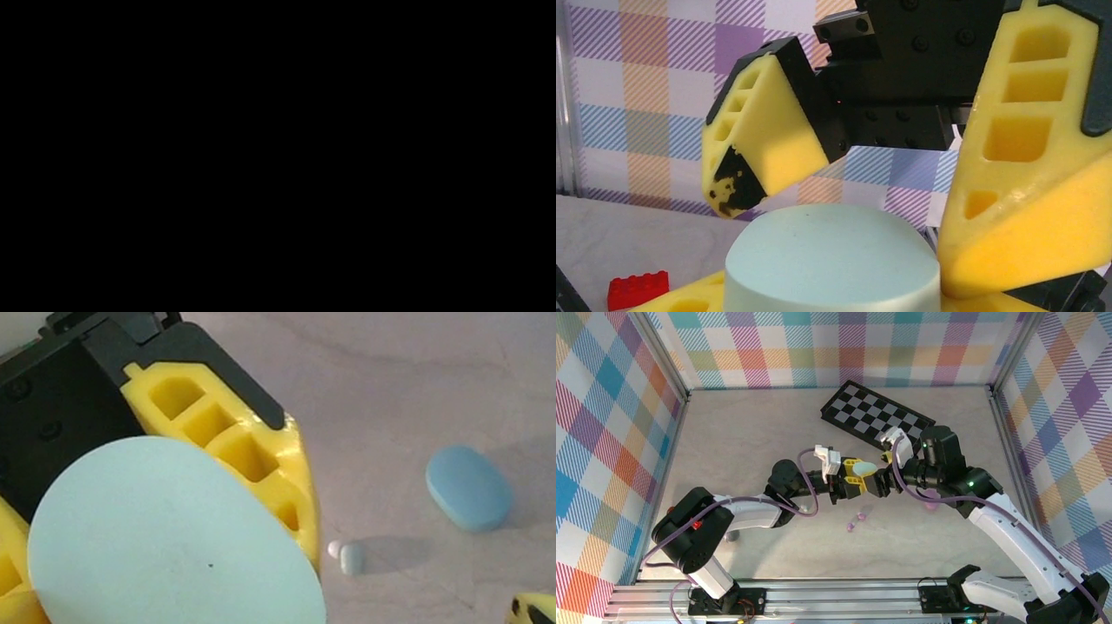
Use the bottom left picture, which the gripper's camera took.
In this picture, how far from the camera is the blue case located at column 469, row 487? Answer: It's roughly 34.2cm from the lens.
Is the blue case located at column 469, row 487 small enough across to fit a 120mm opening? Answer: Yes.
